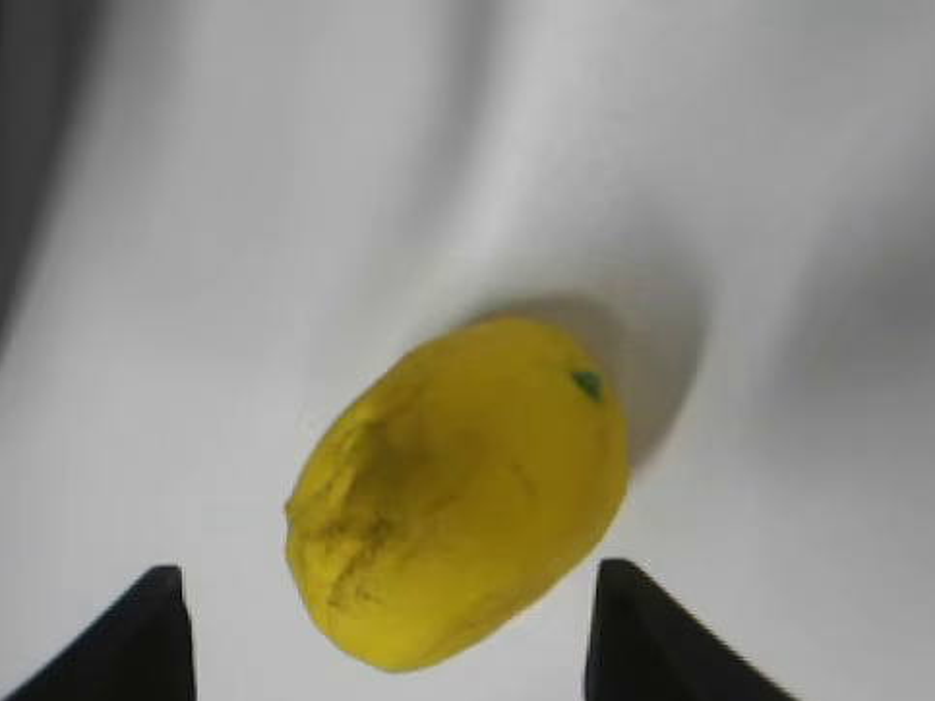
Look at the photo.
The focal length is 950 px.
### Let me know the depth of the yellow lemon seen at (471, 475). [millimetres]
138 mm

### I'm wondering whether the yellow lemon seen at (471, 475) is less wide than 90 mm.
Yes

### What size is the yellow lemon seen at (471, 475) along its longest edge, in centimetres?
6 cm

